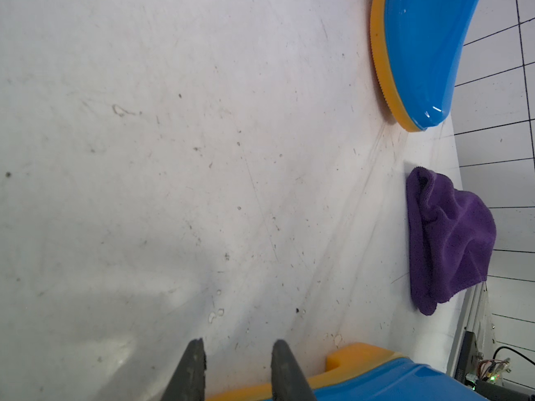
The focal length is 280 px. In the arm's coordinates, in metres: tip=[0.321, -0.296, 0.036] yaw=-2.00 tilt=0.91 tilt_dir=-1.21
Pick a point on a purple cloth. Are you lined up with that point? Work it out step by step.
Purple cloth: pixel (446, 238)
Where the gripper would land if it went straight down: (198, 337)
Error right in the image ≈ 0.263 m
Error up in the image ≈ 0.033 m
Image right, in the arm's axes = (cos(yaw), sin(yaw)) = (cos(-2.00), sin(-2.00)) = (-0.416, -0.909)
Image up, in the arm's axes = (-sin(yaw), cos(yaw)) = (0.909, -0.416)
Move = error right × image right + error up × image up = 0.263 × (-0.416, -0.909) + 0.033 × (0.909, -0.416) = (-0.079, -0.253) m
Goal = tip + move = (0.321, -0.296) + (-0.079, -0.253) = (0.242, -0.549) m
Distance to move = √((-0.079)² + (-0.253)²) = 0.265 m
Lined up (within 0.02 m)? 0.265 ≥ 0.02, so no
